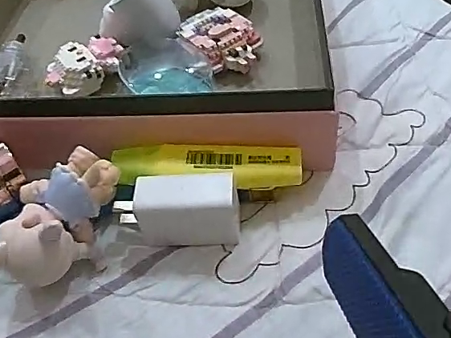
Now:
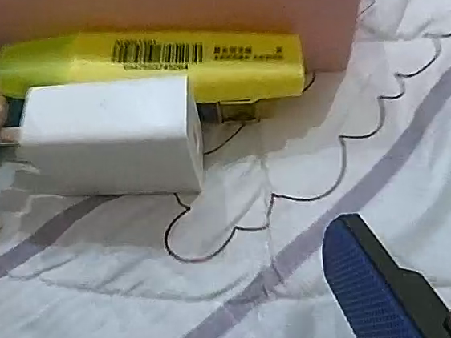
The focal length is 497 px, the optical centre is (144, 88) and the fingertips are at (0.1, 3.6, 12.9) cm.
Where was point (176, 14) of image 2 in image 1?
[225, 135]
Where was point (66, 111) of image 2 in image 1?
[159, 191]
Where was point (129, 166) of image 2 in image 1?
[196, 225]
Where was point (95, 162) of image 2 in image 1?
[176, 223]
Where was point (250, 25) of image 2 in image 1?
[270, 142]
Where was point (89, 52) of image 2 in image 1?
[171, 156]
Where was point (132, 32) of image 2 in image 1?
[198, 145]
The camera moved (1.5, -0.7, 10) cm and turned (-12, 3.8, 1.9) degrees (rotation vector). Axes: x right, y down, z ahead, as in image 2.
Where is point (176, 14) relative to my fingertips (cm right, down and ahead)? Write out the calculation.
Match in image 1: (225, 135)
Lens distortion: too large to triangulate
Depth by eye ≈ 15.6 cm
Right of the camera = (x − centre x) × depth ÷ focal length = (176 − 144) × 15.6 ÷ 497 = 1.0 cm
Down from the camera = (y − centre y) × depth ÷ focal length = (14 − 88) × 15.6 ÷ 497 = -2.3 cm
Offset = (right, down, depth) − fingertips = (1.0, -2.3, 15.6) − (0.1, 3.6, 12.9) = (0.9, -5.9, 2.7) cm
Between the fingers? no
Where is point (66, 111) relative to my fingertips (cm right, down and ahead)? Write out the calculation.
Match in image 1: (159, 191)
Lens distortion: small
Corrected for the turn = (159, 191) rotated by (12, -3.8, -1.9) degrees = (128, 85)
Parallax in x = 128 − 66 = 62 px
Pixels from centre = 128 − 144 = -16 px
Depth = (focal length × move right − pixels from centre × move ahead) ÷ parallax = (497 × 1.5 − (-16) × 10) ÷ 62 = (745.5 − (-160)) ÷ 62 = 905.5 ÷ 62 = 14.6 cm
Right of the camera = (x − centre x) × depth ÷ focal length = (66 − 144) × 14.6 ÷ 497 = -2.3 cm
Down from the camera = (y − centre y) × depth ÷ focal length = (111 − 88) × 14.6 ÷ 497 = 0.7 cm
Offset = (right, down, depth) − fingertips = (-2.3, 0.7, 14.6) − (0.1, 3.6, 12.9) = (-2.4, -2.9, 1.7) cm
Between the fingers? no
